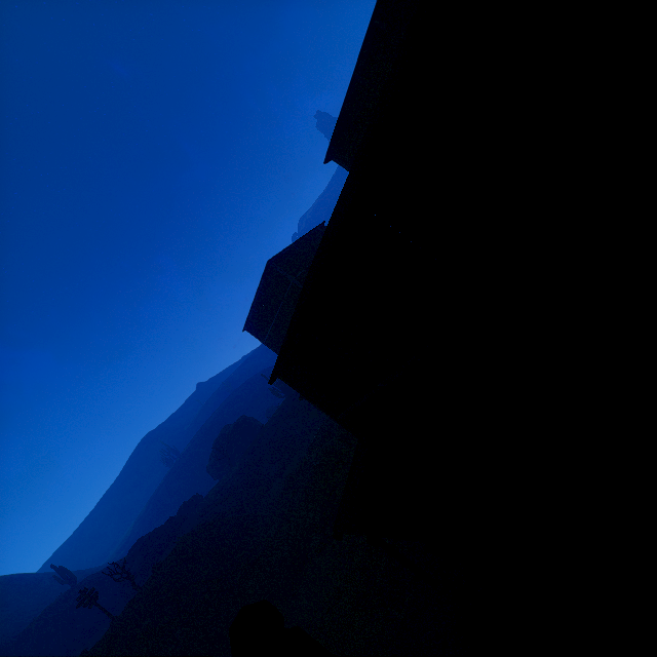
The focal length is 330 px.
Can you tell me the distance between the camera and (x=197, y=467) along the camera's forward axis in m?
70.0

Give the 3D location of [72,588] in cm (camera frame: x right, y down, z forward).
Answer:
(-3107, 3156, 3984)

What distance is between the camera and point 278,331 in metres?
26.7

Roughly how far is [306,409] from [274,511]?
17898mm

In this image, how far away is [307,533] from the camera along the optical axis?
18188mm

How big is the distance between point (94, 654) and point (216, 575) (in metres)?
7.46

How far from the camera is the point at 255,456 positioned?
4200cm

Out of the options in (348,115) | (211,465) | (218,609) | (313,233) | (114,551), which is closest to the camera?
(348,115)

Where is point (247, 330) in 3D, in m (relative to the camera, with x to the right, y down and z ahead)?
(-6.99, 0.13, 28.50)

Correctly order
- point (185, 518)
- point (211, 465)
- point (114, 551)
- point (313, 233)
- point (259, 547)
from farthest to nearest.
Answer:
point (114, 551), point (211, 465), point (185, 518), point (313, 233), point (259, 547)

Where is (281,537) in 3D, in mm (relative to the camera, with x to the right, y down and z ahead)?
(-2906, 12997, 20438)

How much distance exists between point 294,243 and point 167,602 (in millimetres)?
25002

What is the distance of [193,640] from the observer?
1728 cm

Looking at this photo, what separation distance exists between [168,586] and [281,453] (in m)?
18.6

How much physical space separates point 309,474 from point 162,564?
45.8 ft

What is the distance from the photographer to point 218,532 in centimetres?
2730

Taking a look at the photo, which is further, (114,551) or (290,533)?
(114,551)

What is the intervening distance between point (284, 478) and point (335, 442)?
1709 cm

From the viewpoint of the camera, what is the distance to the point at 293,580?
18.1m

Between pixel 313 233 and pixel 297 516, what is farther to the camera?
pixel 313 233

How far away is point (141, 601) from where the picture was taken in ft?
72.6

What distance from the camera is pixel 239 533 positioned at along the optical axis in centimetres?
2642
